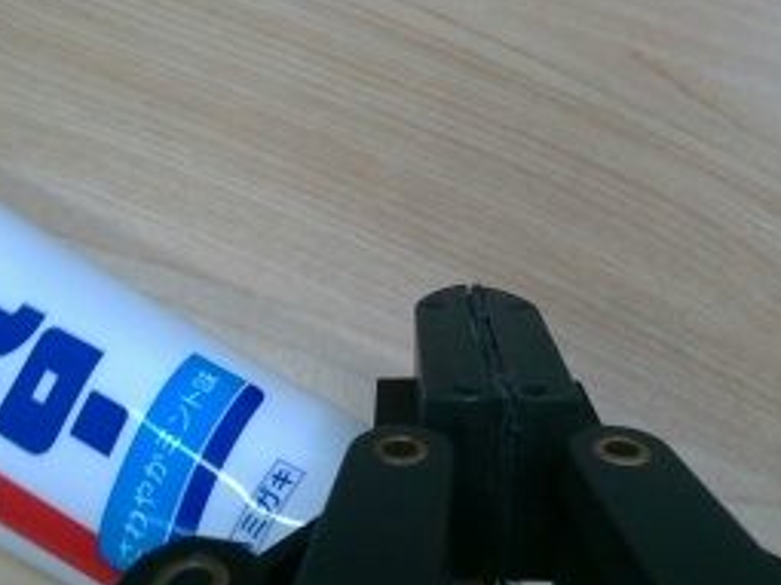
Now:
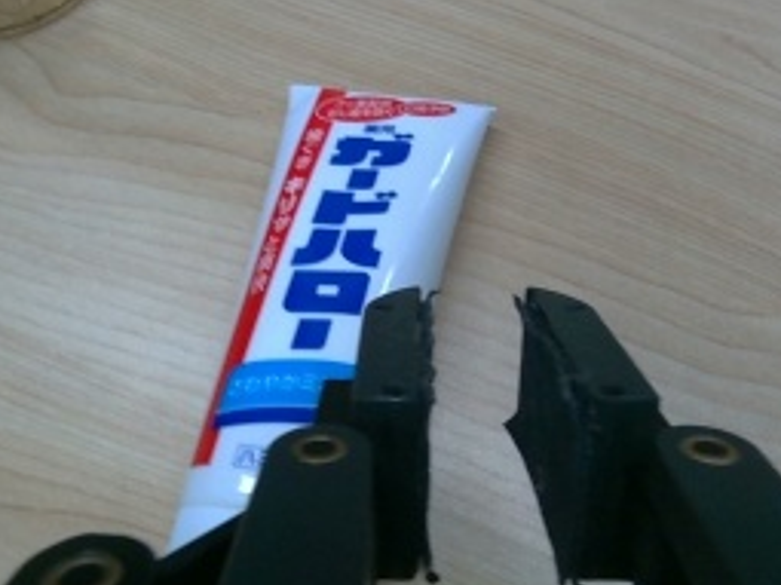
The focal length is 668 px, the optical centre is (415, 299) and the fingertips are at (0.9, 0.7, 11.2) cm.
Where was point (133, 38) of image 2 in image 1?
out of view
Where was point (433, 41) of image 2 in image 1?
[257, 51]
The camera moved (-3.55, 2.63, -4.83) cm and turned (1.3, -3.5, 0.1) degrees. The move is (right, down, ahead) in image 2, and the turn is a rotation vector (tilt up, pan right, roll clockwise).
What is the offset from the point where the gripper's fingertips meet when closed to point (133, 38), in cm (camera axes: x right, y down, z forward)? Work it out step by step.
Match in image 1: out of view, so can't triangulate
Depth ≈ 22.0 cm
Right of the camera ≈ -9.4 cm
Down from the camera ≈ -8.7 cm
Offset = (right, down, depth) − fingertips = (-9.4, -8.7, 22.0) − (0.9, 0.7, 11.2) = (-10.3, -9.4, 10.8) cm
Between the fingers? no
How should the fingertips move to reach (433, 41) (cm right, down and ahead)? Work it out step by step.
Match in image 1: (257, 51)
Lens distortion: small
Corrected for the turn = (257, 51) rotated by (-1.3, 3.5, -0.1) degrees = (300, 71)
Shift in x = 300 − 433 = -133 px
Pixels from centre = 300 − 415 = -115 px
Depth = (focal length × move right − pixels from centre × move ahead) / shift = (668 × (-3.55) − (-115) × (-4.83)) / (-133) = (-2371.4 − 555.45) / (-133) = -2926.85 / (-133) = 22.0 cm
Right of the camera = (x − centre x) × depth / focal length = (433 − 415) × 22.0 / 668 = 0.6 cm
Down from the camera = (y − centre y) × depth / focal length = (41 − 299) × 22.0 / 668 = -8.5 cm
Offset = (right, down, depth) − fingertips = (0.6, -8.5, 22.0) − (0.9, 0.7, 11.2) = (-0.3, -9.2, 10.8) cm
Between the fingers? no
